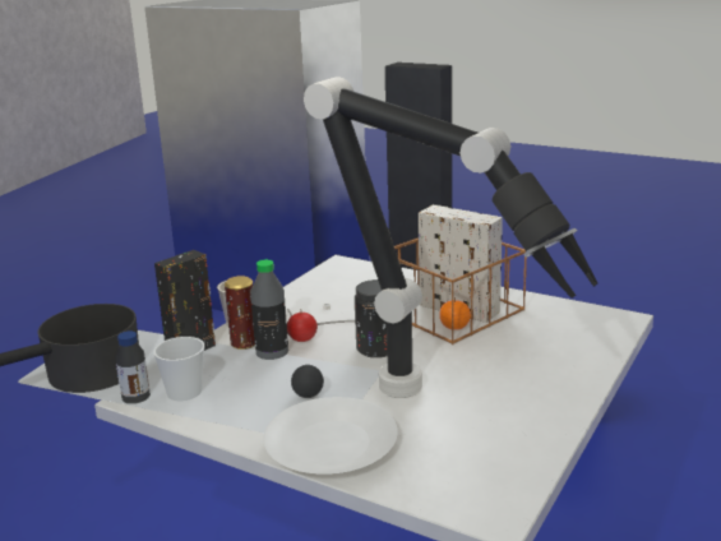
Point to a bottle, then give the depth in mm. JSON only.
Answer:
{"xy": [132, 369], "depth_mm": 1405}

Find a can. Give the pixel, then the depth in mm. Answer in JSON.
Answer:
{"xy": [240, 311], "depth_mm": 1560}

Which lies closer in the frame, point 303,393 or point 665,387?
point 303,393

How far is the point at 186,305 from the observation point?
1538mm

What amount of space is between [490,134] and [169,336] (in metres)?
0.72

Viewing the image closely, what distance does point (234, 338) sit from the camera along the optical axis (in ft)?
5.20

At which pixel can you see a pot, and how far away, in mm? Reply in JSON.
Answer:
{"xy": [70, 360], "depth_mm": 1444}

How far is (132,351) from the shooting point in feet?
4.59

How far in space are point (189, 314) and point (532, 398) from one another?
2.105 ft

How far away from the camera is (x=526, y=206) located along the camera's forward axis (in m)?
1.19

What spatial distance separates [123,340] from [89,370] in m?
0.11

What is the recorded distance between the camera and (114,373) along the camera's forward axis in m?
1.48

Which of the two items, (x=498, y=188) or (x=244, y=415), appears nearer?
(x=498, y=188)

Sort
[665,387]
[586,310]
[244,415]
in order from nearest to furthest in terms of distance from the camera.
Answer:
1. [244,415]
2. [586,310]
3. [665,387]

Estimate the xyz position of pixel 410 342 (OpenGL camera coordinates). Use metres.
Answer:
(0.084, -0.121, -1.394)

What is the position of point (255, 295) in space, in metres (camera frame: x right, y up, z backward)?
(-0.191, -0.045, -1.511)

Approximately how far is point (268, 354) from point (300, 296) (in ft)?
0.93

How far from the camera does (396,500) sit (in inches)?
45.88

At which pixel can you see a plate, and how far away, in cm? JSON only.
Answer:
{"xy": [331, 435], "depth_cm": 131.0}

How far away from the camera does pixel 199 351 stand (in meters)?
1.41

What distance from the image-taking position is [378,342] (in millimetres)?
1526
